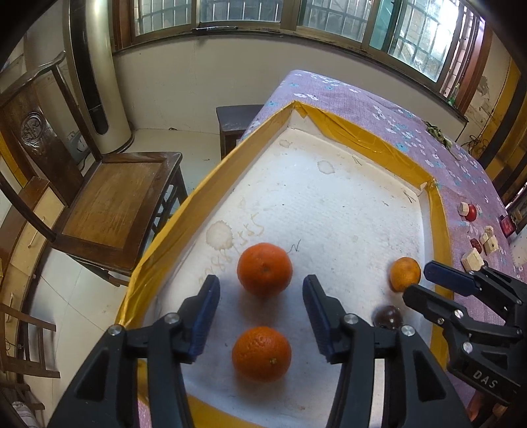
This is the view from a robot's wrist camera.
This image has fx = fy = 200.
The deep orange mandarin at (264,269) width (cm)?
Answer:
About 3.4 cm across.
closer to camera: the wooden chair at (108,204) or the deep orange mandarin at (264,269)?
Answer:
The deep orange mandarin is the nearer one.
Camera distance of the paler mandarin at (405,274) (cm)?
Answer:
That's 13.3 cm.
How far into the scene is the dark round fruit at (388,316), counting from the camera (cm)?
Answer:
About 11.7 cm.
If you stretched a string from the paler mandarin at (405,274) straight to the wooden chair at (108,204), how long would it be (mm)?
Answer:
691 mm
